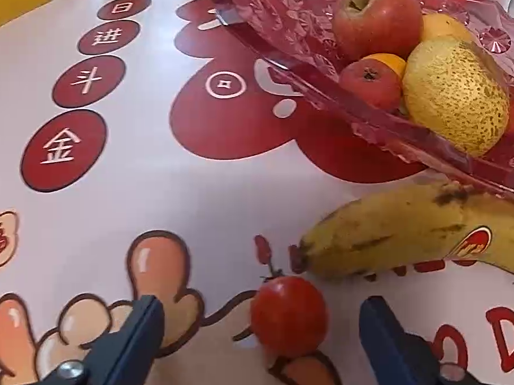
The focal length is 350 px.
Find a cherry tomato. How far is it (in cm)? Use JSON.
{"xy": [288, 313], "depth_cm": 10.8}
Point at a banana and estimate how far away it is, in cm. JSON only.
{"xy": [417, 221], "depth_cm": 12.2}
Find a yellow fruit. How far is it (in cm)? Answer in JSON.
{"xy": [455, 96], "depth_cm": 13.3}
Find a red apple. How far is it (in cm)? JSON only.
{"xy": [377, 15], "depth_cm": 17.7}
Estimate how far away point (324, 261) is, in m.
0.12
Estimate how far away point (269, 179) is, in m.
0.17
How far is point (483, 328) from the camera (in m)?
0.13
